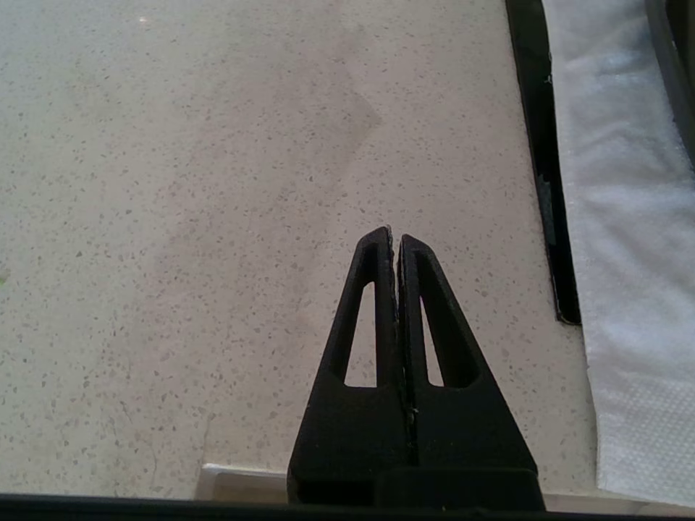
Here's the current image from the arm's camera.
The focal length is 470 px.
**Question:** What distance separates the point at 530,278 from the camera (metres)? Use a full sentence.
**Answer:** From the lens, the point at 530,278 is about 0.325 metres away.

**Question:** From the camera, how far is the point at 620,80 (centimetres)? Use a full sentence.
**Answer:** Relative to the camera, the point at 620,80 sits at a depth of 40.5 centimetres.

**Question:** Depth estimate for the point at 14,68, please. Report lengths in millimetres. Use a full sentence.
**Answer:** The point at 14,68 appears at a camera distance of 420 millimetres.

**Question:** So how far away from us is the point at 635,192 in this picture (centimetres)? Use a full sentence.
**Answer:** In camera coordinates, the point at 635,192 has a depth of 35.1 centimetres.

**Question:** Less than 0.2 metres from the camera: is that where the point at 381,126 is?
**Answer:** No.

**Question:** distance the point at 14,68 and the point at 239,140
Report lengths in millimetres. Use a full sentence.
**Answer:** The point at 239,140 lies at a distance from the point at 14,68 of about 229 millimetres.

